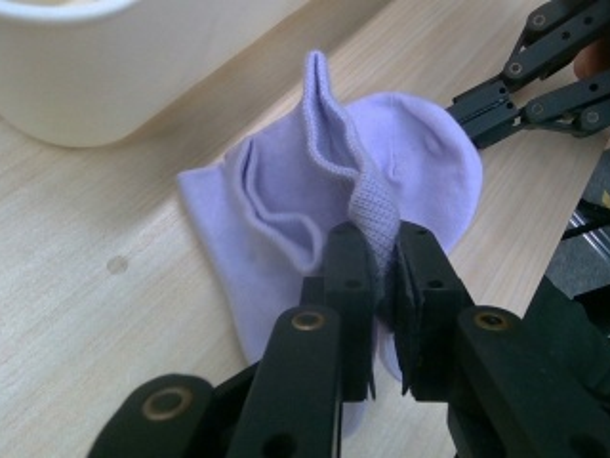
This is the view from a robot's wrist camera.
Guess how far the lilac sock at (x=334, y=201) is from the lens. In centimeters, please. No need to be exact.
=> 11cm or so.
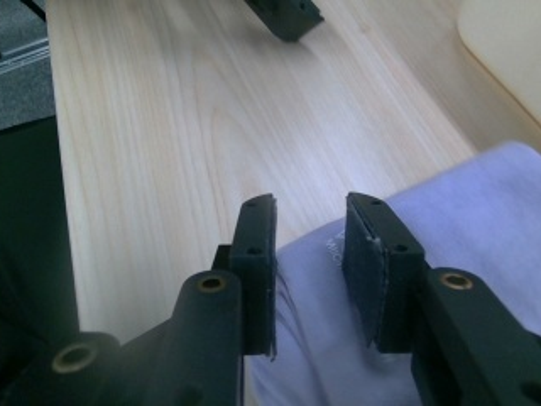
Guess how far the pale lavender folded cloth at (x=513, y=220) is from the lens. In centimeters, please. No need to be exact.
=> 9cm or so.
